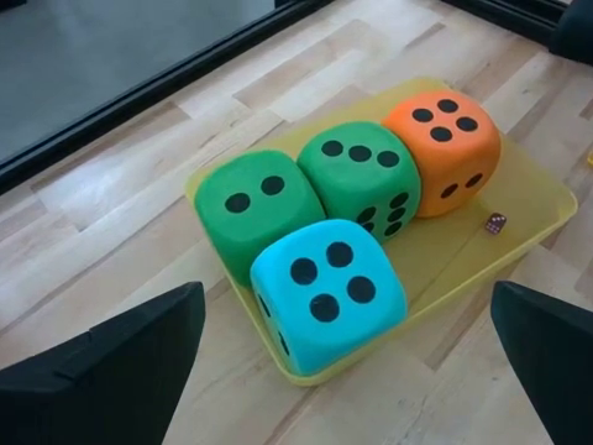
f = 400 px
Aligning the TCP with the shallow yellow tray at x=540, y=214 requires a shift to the right.
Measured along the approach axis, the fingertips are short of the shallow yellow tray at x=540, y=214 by 255 millimeters.
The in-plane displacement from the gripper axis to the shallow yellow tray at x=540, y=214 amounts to 198 millimeters right and 61 millimeters down.
